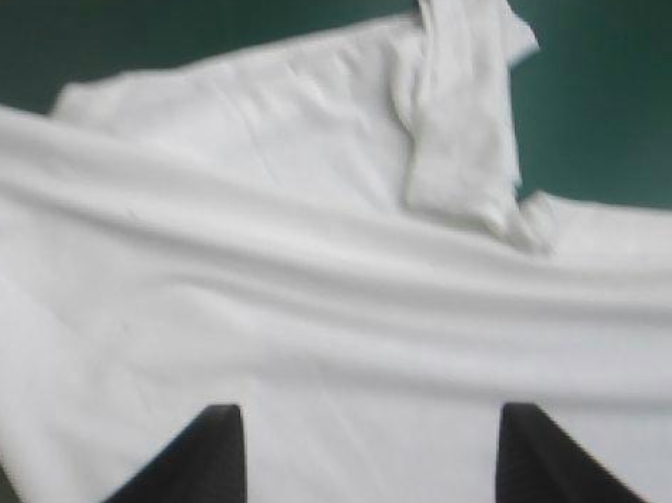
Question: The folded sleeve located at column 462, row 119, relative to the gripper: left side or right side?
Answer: right

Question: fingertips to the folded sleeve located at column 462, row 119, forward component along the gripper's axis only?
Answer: 35.1 cm ahead.

